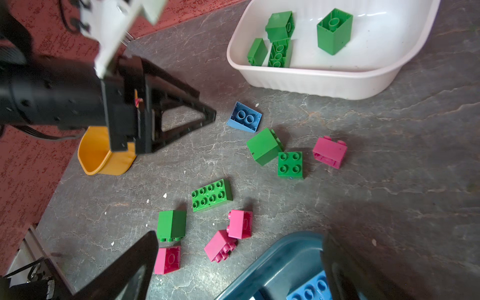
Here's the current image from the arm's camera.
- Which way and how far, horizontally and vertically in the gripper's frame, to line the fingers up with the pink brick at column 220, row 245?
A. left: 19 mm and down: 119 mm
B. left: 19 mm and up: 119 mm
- A.
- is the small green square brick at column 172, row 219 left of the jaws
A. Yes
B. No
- A.
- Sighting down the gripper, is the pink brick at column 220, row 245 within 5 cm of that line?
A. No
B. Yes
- A.
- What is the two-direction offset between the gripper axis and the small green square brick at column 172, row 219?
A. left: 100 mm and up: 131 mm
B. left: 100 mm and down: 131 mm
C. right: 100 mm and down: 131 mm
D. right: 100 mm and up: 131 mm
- B.
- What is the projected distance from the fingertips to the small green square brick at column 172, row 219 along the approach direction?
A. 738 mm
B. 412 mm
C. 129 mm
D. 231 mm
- C.
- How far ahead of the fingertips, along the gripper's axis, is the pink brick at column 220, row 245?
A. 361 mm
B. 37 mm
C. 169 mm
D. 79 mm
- D.
